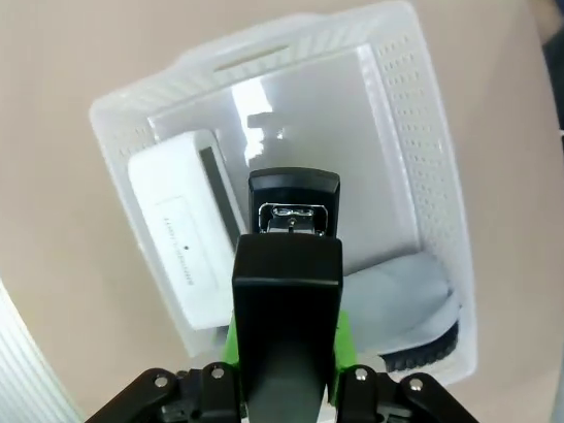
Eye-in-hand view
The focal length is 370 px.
point (x=477, y=283) depth beyond the black stapler @ (x=287, y=272) ... 22.9 centimetres
farther item, the grey zip pouch @ (x=395, y=288) vs point (x=516, y=240) ... point (x=516, y=240)
distance between the black stapler @ (x=287, y=272) and the grey zip pouch @ (x=395, y=288) ... 20.1 centimetres
